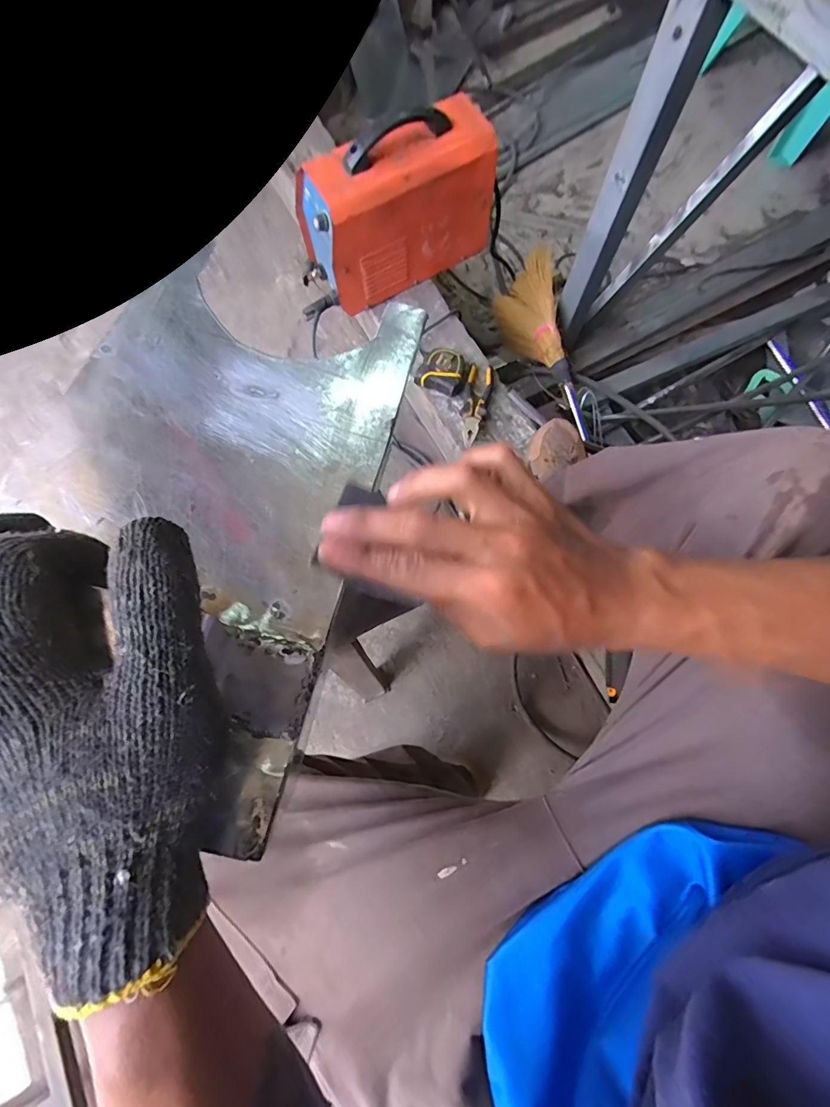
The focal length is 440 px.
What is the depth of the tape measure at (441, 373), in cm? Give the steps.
Endpoints: (422, 362), (466, 382)
Real size ≈ 8.9 cm
Size in the image = √((466 − 422)² + (382 − 362)²) = 48 px
Distance from the camera = focal length × real size / size in the image = 440 × 8.9 / 48 = 81.6 cm
